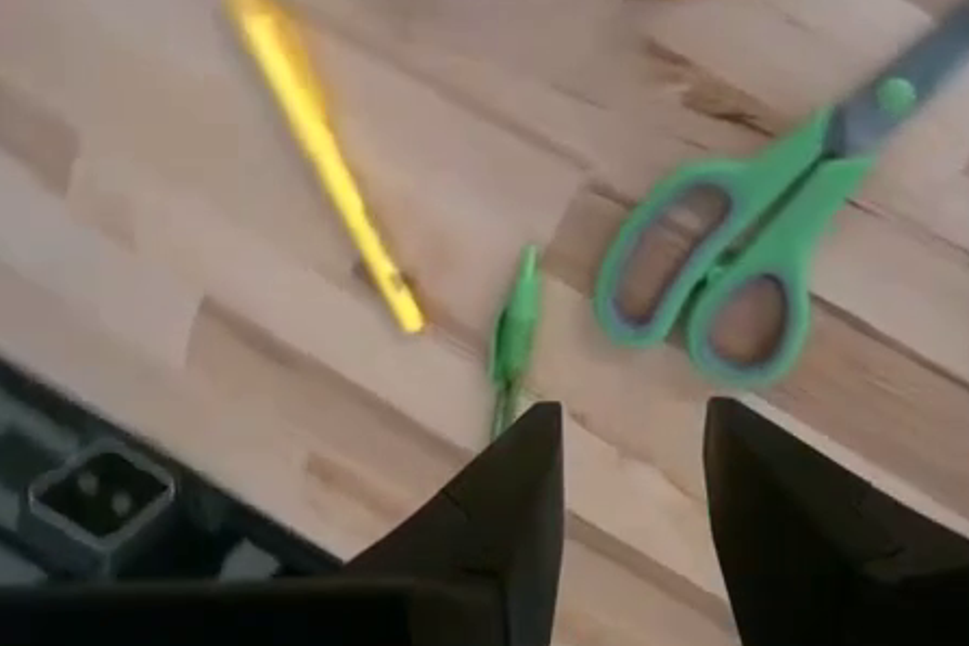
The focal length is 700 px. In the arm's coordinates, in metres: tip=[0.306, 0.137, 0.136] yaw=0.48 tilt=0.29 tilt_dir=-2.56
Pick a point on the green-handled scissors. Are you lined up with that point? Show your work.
Green-handled scissors: at (790, 187)
Going straight down, the gripper lands at: (718, 215)
Error right in the image ≈ 0.021 m
Error up in the image ≈ 0.010 m
Image right, in the arm's axes = (cos(yaw), sin(yaw)) = (cos(0.48), sin(0.48)) = (0.887, 0.462)
Image up, in the arm's axes = (-sin(yaw), cos(yaw)) = (-0.462, 0.887)
Move = error right * image right + error up * image up = 0.021 * (0.887, 0.462) + 0.010 * (-0.462, 0.887) = (0.014, 0.019) m
Goal = tip + move = (0.306, 0.137) + (0.014, 0.019) = (0.320, 0.156) m
Length of the move = sqrt(0.014^2 + 0.019^2) = 0.024 m
Lined up (within 0.02 m)? 0.024 >= 0.02, so no
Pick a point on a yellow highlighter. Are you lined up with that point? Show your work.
Yellow highlighter: at (263, 22)
Going straight down, the gripper lands at: (718, 215)
Error right in the image ≈ -0.159 m
Error up in the image ≈ 0.059 m
Image right, in the arm's axes = (cos(yaw), sin(yaw)) = (cos(0.48), sin(0.48)) = (0.887, 0.462)
Image up, in the arm's axes = (-sin(yaw), cos(yaw)) = (-0.462, 0.887)
Move = error right * image right + error up * image up = -0.159 * (0.887, 0.462) + 0.059 * (-0.462, 0.887) = (-0.168, -0.021) m
Goal = tip + move = (0.306, 0.137) + (-0.168, -0.021) = (0.138, 0.116) m
Length of the move = sqrt((-0.168)^2 + (-0.021)^2) = 0.169 m
Lined up (within 0.02 m)? 0.169 >= 0.02, so no
